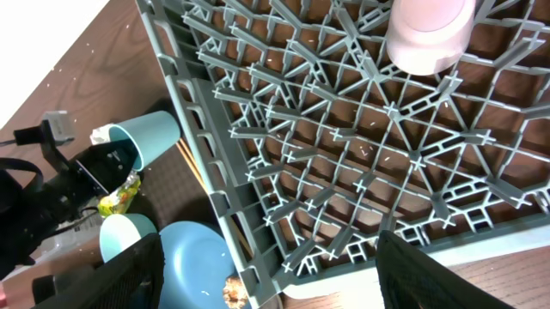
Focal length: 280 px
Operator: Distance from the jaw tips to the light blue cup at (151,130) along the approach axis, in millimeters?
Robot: around 308 mm
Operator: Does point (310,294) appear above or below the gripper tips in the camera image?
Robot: below
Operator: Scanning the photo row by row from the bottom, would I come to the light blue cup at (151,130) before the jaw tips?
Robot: no
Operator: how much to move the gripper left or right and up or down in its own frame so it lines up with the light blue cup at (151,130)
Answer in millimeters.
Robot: left by 177 mm, down by 66 mm
